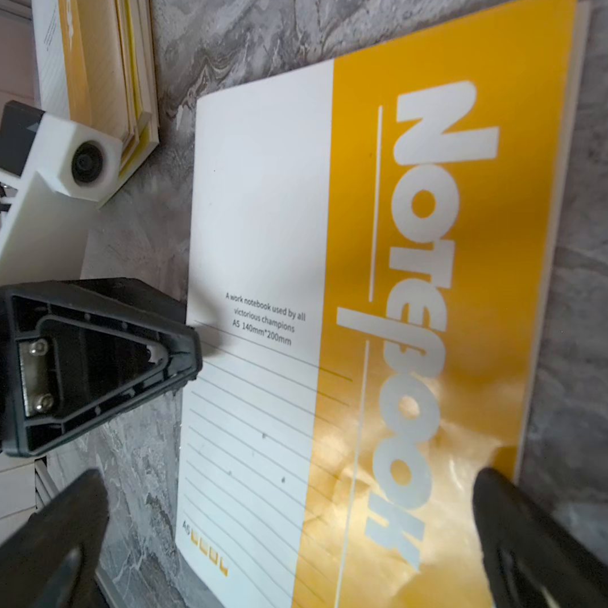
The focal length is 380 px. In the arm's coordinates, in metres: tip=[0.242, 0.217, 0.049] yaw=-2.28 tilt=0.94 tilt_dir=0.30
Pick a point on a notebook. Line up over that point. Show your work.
Notebook: at (382, 164)
Going straight down, the gripper lands at: (390, 446)
Error right in the image ≈ -0.003 m
Error up in the image ≈ 0.083 m
Image right, in the arm's axes = (cos(yaw), sin(yaw)) = (cos(-2.28), sin(-2.28)) = (-0.651, -0.759)
Image up, in the arm's axes = (-sin(yaw), cos(yaw)) = (0.759, -0.651)
Move = error right × image right + error up × image up = -0.003 × (-0.651, -0.759) + 0.083 × (0.759, -0.651) = (0.065, -0.052) m
Goal = tip + move = (0.242, 0.217) + (0.065, -0.052) = (0.307, 0.165) m
Distance to move = √(0.065² + (-0.052)²) = 0.083 m
Lined up before moving (within 0.02 m)? 0.083 ≥ 0.02, so no
